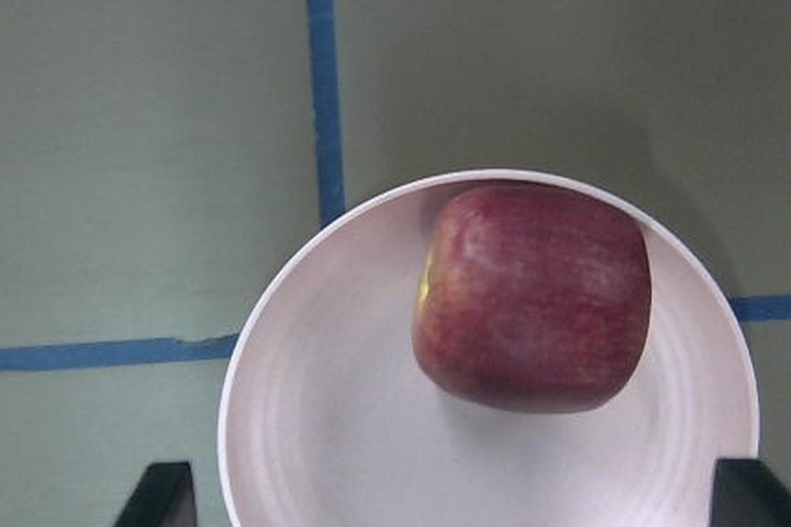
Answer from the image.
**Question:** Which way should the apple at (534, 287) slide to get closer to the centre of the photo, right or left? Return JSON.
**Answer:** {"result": "left"}

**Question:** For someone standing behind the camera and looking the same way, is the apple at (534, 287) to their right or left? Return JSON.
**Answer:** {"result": "right"}

